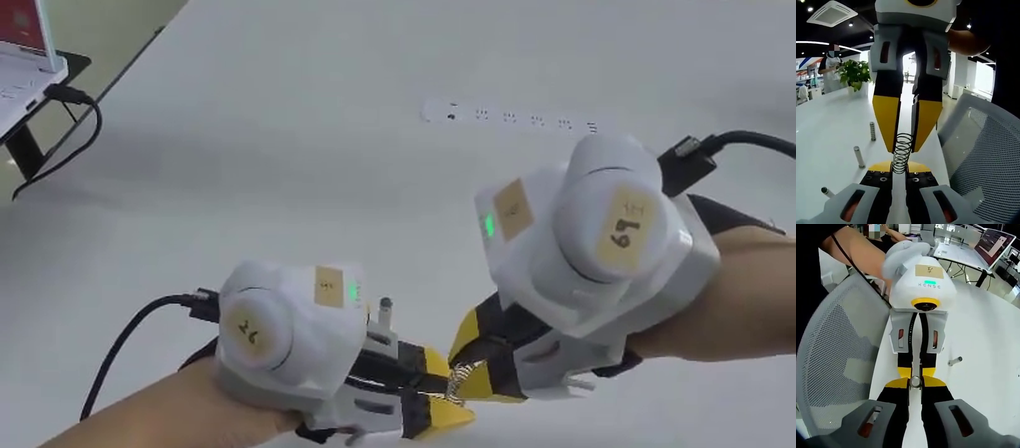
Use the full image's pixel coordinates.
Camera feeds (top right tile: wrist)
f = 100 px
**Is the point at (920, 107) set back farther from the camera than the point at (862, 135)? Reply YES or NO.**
NO

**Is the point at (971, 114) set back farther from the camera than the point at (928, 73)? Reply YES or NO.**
YES

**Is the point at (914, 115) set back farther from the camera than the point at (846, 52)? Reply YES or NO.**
NO

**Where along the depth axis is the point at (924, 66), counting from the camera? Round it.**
The point at (924, 66) is at a depth of 8 cm.

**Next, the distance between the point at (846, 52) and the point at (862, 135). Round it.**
The segment joining the point at (846, 52) and the point at (862, 135) has a length of 630 cm.

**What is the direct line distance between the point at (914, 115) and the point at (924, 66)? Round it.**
Taking depth into account, the point at (914, 115) and the point at (924, 66) are 5 cm apart.

